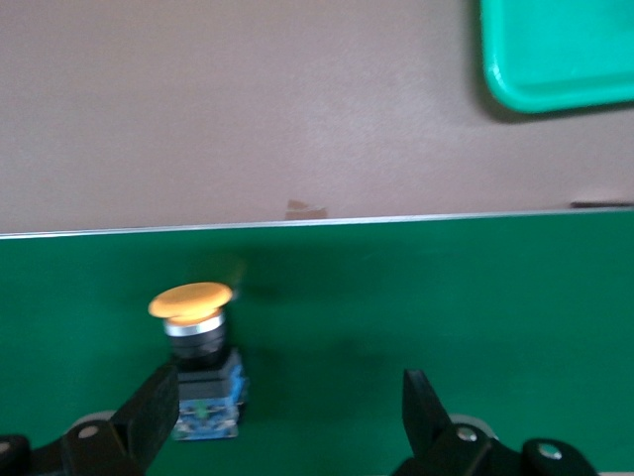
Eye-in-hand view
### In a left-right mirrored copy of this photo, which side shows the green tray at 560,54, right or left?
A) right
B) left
B

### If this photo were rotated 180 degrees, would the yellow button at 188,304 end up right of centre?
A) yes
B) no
A

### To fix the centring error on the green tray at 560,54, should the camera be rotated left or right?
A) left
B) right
B

